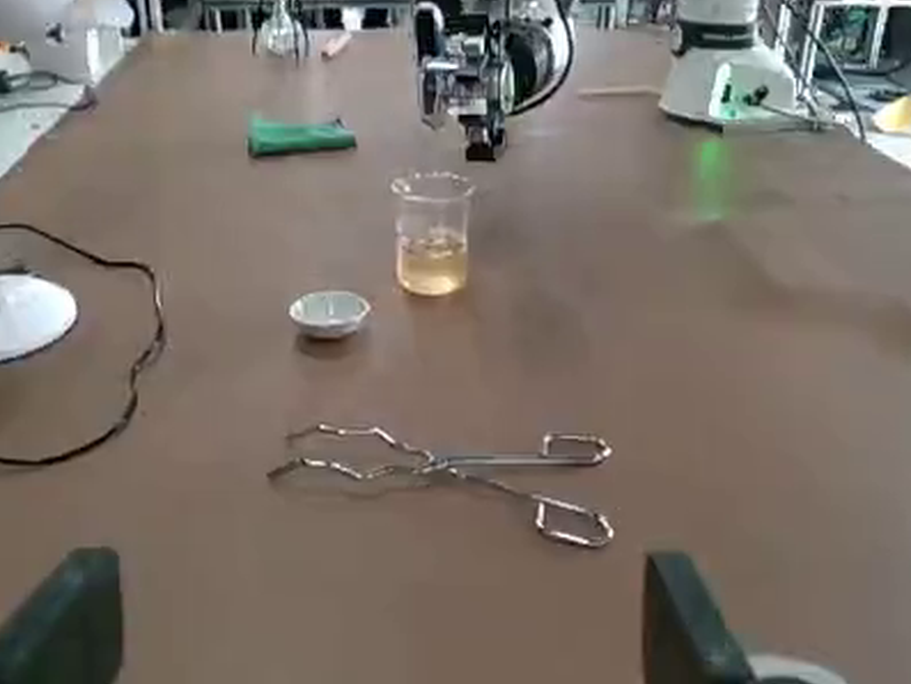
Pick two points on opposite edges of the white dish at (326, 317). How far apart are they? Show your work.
True size ≈ 6.7 cm
Edge pixels: (290, 315), (368, 315)
Size in the image = 368 − 290 = 78 px
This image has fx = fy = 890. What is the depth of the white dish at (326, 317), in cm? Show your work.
Distance from the camera = focal length × true size ÷ size in the image = 890 × 6.7 ÷ 78 = 76.4 cm
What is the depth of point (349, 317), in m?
0.758
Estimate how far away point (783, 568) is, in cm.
53.1
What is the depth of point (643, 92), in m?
1.503
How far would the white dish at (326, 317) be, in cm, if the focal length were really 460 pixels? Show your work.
Distance from the camera = focal length × true size ÷ size in the image = 460 × 6.7 ÷ 78 = 39.5 cm
